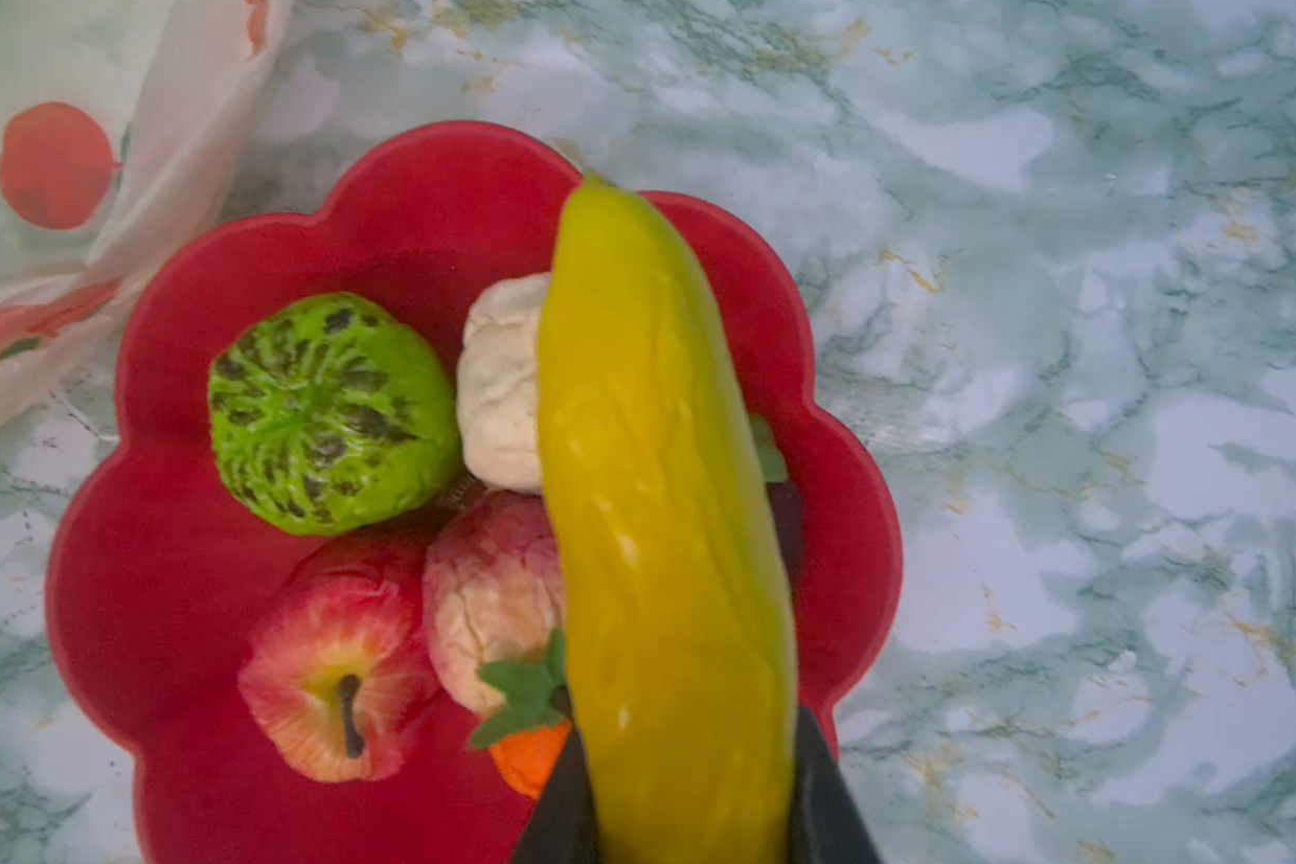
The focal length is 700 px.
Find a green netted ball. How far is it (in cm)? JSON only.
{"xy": [333, 409], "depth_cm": 19.0}
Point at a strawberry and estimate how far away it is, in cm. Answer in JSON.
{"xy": [490, 595], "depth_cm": 17.2}
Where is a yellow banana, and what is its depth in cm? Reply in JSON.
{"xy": [659, 498], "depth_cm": 7.4}
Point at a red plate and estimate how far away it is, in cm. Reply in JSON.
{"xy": [186, 822], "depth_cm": 21.3}
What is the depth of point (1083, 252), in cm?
26.6
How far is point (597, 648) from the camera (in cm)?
7.3
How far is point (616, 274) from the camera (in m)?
0.082
